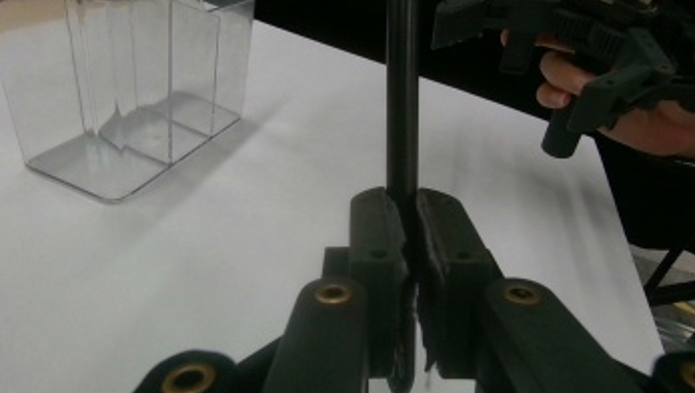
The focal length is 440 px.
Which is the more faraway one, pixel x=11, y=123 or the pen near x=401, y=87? pixel x=11, y=123
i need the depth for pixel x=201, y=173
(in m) 0.255 m
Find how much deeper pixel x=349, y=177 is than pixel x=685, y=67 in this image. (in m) 0.090 m
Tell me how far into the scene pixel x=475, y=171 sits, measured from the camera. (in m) 0.339 m
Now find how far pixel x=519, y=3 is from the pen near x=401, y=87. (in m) 0.202 m
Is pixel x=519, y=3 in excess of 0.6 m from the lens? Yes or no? no
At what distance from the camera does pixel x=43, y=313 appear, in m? 0.166 m
